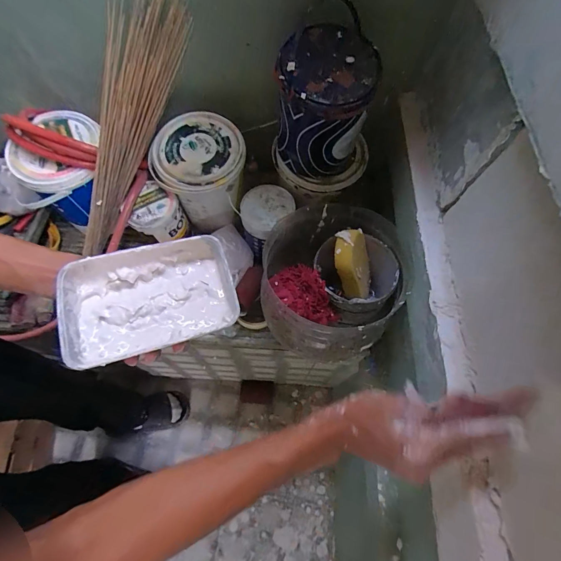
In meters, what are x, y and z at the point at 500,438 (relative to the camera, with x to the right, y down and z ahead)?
(0.185, 0.134, 0.267)

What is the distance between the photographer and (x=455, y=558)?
0.334 meters

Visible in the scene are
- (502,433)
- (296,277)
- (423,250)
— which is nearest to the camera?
(502,433)

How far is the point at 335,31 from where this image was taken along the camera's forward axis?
1.472ft

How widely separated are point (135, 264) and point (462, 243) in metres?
0.422

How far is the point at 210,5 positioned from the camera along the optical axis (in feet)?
1.747

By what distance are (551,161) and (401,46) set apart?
0.348 meters

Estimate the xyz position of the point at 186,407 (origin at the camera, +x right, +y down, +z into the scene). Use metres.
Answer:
(-0.317, 0.428, 1.067)

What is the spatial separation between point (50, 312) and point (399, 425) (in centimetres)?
66.8

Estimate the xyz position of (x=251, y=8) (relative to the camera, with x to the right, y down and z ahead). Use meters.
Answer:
(-0.044, -0.421, 0.489)

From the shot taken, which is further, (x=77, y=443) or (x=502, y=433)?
(x=77, y=443)

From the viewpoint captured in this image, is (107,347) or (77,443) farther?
(77,443)

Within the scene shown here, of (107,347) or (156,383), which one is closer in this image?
(107,347)

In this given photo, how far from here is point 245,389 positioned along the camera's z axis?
3.613 ft

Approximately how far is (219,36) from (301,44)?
19.5 cm

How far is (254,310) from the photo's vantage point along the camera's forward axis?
25.50 inches

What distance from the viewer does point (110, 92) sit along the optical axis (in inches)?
20.18

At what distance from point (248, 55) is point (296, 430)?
0.615m

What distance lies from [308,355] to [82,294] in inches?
13.77

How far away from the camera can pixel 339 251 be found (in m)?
0.519

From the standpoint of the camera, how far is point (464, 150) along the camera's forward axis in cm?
42.5

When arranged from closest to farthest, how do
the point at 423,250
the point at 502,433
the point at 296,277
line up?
1. the point at 502,433
2. the point at 423,250
3. the point at 296,277

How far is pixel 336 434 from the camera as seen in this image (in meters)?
0.306
